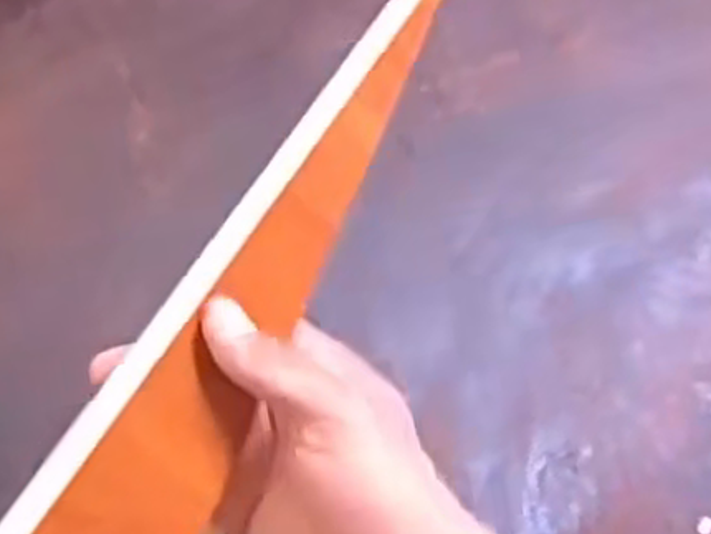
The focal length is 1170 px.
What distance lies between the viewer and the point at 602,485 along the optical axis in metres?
1.40

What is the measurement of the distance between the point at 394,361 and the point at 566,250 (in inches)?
10.14

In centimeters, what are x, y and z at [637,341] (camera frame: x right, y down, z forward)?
(34.8, 9.3, 145.5)

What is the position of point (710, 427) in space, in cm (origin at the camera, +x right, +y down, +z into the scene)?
(42.9, 19.5, 142.2)

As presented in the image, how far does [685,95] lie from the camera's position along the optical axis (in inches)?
62.99

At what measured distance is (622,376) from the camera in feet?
4.73

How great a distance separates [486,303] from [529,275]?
0.06m

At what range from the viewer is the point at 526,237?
147.1 cm

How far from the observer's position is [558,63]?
156.9 cm

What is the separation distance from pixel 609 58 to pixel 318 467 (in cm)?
129.2

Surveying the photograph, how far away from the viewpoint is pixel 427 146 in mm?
1478

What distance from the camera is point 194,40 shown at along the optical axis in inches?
62.73

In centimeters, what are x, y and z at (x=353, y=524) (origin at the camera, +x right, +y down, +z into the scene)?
(-0.1, 8.9, 40.1)

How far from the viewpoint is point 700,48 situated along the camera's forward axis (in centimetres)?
162.6

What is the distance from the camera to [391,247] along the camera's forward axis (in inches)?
57.97

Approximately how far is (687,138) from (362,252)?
46.8 centimetres
